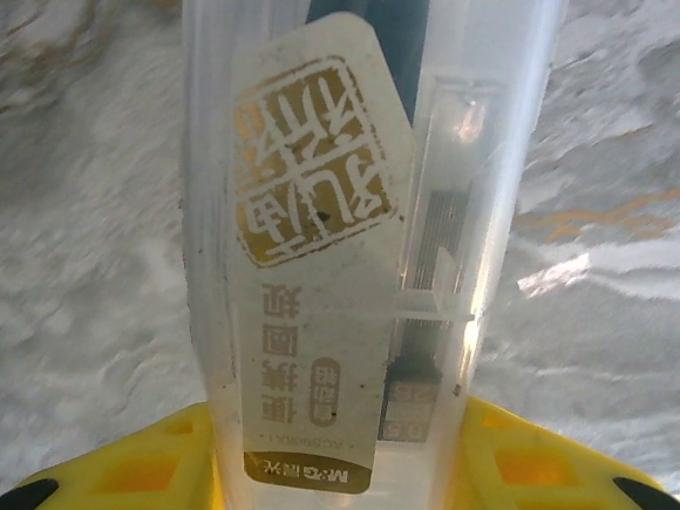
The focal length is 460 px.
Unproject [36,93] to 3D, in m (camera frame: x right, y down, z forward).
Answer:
(-0.083, -0.044, 0.122)

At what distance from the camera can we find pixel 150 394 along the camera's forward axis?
15.2 centimetres

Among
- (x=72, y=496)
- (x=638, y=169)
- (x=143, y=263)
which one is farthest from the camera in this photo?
(x=143, y=263)

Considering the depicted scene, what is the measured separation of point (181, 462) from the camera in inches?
2.70

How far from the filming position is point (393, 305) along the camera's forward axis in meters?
0.066

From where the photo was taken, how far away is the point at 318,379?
0.069 meters

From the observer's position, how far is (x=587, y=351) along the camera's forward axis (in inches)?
5.00

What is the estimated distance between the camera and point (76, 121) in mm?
123

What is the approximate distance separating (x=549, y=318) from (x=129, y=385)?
13.4cm

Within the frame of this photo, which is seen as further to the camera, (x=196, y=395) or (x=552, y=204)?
(x=196, y=395)

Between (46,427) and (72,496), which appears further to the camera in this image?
(46,427)

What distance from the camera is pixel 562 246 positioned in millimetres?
118

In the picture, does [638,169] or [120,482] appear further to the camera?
[638,169]

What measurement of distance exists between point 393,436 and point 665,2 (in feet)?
0.343

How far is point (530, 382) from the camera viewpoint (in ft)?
0.434

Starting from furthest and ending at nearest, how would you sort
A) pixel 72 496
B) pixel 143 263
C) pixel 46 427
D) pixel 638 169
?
pixel 46 427 > pixel 143 263 > pixel 638 169 > pixel 72 496

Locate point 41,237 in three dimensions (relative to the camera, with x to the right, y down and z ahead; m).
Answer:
(-0.092, -0.005, 0.137)

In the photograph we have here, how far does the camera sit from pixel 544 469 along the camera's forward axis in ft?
0.225

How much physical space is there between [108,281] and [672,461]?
17.8cm

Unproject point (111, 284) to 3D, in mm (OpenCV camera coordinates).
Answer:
(-71, 9, 139)

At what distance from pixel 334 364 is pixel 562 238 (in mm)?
78

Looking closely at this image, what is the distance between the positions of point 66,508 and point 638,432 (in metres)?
0.145
